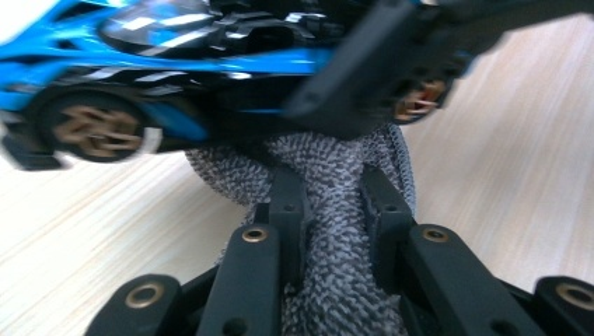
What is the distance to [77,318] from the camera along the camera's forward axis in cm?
13.4

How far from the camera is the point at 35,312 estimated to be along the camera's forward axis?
0.440ft

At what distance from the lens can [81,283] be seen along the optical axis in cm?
14.1

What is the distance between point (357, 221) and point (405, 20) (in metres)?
0.05

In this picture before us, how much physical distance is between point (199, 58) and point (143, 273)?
0.375ft

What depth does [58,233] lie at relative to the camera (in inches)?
6.05

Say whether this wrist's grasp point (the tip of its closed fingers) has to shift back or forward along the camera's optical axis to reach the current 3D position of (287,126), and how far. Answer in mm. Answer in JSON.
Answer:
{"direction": "back", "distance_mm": 27}

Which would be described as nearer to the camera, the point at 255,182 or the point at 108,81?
the point at 108,81

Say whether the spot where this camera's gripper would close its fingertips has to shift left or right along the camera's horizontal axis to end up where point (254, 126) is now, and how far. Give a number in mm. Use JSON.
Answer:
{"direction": "left", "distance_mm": 21}

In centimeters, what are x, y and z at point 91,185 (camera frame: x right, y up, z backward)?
(-11.5, -1.0, -16.9)

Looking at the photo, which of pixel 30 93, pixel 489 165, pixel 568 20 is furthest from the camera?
pixel 568 20

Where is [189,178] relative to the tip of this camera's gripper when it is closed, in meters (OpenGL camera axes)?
(-0.071, 0.002, -0.061)

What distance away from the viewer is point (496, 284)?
0.176 ft

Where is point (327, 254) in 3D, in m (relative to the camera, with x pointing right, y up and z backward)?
(0.008, -0.023, -0.081)

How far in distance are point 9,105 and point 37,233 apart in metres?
0.12

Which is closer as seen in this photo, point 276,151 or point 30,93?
point 30,93

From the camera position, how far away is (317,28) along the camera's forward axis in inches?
3.41

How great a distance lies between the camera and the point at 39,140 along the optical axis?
7.0cm

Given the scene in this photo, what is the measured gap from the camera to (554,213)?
0.567 ft

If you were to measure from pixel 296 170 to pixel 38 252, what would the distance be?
0.468 ft

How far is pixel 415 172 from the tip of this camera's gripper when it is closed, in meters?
0.09

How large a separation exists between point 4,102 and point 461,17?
0.10m

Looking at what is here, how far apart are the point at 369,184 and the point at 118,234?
0.439 feet

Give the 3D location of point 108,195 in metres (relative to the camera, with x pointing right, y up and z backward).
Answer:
(-0.104, -0.015, -0.166)

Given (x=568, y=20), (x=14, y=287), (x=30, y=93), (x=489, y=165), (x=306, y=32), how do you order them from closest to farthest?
1. (x=30, y=93)
2. (x=306, y=32)
3. (x=14, y=287)
4. (x=489, y=165)
5. (x=568, y=20)

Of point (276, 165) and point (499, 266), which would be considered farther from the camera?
point (499, 266)

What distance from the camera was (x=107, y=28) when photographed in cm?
8.5
